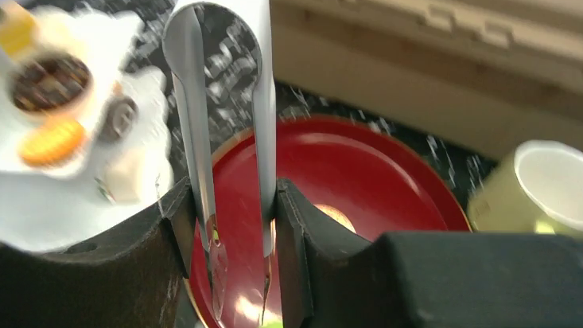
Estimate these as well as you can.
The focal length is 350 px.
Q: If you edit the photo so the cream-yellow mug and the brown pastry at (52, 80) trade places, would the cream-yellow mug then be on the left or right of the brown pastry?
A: Left
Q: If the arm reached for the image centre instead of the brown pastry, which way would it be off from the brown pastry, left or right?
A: Right
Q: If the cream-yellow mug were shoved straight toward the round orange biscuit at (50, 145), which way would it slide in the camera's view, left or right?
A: Left
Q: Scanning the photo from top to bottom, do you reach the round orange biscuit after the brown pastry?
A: Yes
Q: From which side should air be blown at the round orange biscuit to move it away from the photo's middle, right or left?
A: Right
